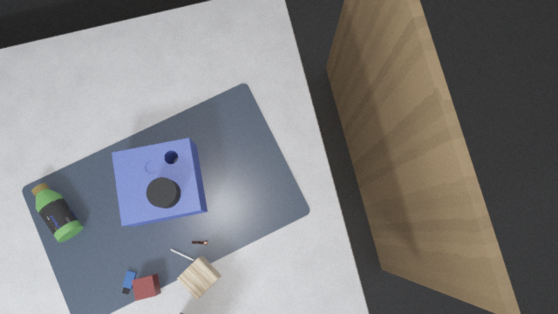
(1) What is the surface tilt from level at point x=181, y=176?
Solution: 0 degrees
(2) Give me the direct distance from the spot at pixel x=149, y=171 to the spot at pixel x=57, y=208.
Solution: 19.7 centimetres
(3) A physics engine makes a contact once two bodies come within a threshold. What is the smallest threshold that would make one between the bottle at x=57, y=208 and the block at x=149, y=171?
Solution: 9.4 centimetres
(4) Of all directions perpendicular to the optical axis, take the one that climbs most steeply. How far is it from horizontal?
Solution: 9 degrees
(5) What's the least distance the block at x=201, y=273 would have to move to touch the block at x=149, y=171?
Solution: 8.4 centimetres
